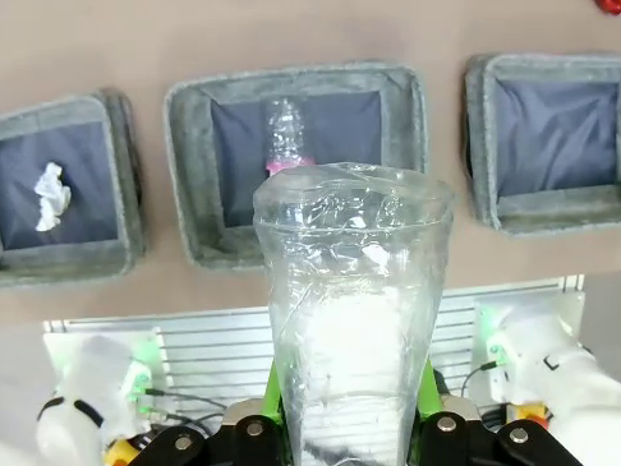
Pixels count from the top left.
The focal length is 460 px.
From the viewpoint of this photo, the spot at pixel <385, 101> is five hundred fifty-two millimetres away.
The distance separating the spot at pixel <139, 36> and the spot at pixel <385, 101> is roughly three hundred twenty millimetres.
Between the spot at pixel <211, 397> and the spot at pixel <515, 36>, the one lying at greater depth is the spot at pixel <211, 397>.
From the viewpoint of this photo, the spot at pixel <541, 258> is six hundred thirty-one millimetres away.
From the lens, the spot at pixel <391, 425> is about one hundred eight millimetres away.
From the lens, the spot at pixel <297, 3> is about five hundred twenty-one millimetres away.
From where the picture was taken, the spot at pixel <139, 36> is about five hundred twenty-three millimetres away.
